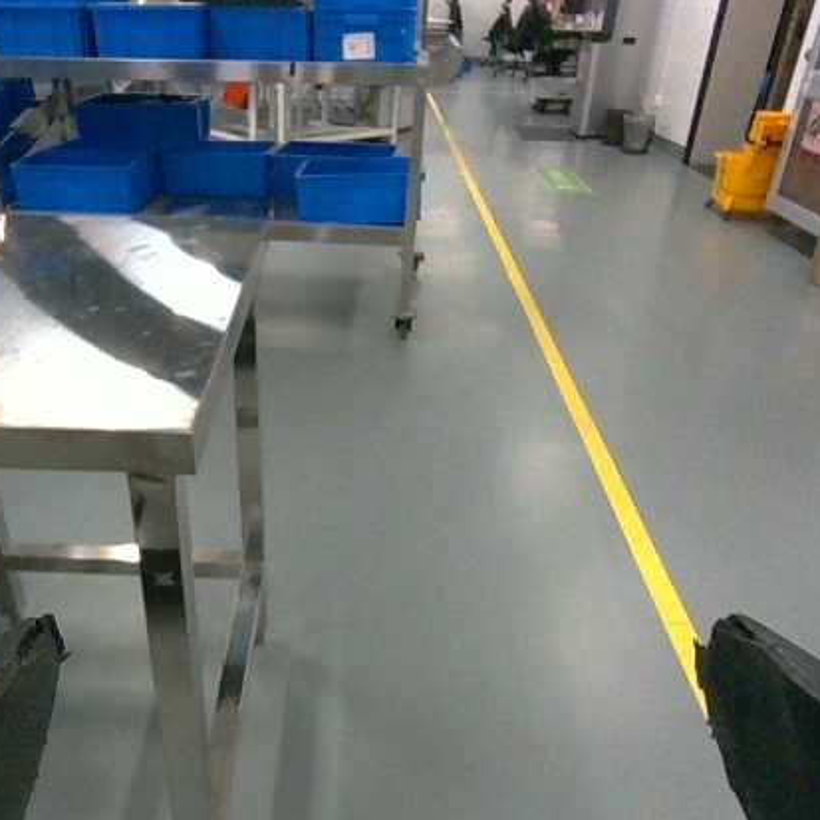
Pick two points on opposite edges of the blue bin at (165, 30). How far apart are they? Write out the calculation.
True span ≈ 34.2 cm
Opposite edges: (96, 30), (205, 30)
Span in pixels = 205 - 96 = 109 px
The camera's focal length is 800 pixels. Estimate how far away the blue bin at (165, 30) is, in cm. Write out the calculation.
Depth = focal length × true span / span in pixels = 800 × 34.2 / 109 = 251.0 cm
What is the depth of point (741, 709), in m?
0.09
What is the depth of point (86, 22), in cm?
251.2
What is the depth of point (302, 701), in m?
1.39
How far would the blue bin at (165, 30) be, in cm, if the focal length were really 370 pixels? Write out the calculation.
Depth = focal length × true span / span in pixels = 370 × 34.2 / 109 = 116.1 cm
